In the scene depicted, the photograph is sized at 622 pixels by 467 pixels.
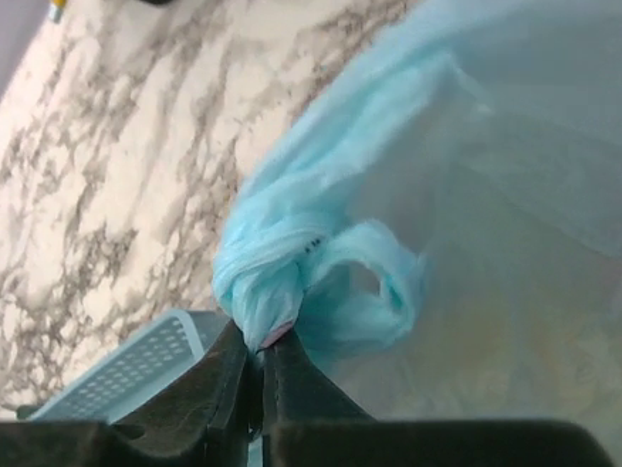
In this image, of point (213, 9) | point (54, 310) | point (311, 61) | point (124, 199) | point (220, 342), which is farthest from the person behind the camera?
point (54, 310)

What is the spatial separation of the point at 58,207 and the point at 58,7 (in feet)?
0.768

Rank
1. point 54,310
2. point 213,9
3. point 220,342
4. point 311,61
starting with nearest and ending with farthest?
1. point 220,342
2. point 311,61
3. point 213,9
4. point 54,310

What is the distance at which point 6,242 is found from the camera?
712 mm

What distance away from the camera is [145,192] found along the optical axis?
0.534 meters

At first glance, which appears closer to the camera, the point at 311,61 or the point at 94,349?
the point at 311,61

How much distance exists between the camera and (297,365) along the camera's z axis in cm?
10.6

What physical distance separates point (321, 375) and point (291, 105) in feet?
1.143

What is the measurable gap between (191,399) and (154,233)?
1.489ft

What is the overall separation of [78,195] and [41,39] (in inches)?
8.67

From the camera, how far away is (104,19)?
589 millimetres

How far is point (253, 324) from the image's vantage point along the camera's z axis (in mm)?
122

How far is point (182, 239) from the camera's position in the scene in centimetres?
49.8

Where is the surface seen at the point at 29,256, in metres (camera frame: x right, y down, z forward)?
(-0.350, 0.028, 0.673)

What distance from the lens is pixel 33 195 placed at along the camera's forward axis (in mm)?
670

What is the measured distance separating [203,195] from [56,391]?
1.067 feet

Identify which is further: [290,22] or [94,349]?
[94,349]

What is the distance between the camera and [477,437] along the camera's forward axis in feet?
0.111

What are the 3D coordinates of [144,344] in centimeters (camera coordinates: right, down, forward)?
(-12.4, 8.2, 40.6)

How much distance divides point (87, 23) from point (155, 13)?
0.125 meters

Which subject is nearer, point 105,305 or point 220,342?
point 220,342

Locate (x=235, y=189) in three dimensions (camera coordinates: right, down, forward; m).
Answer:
(-0.063, -0.036, 0.460)

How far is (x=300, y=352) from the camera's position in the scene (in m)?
0.116
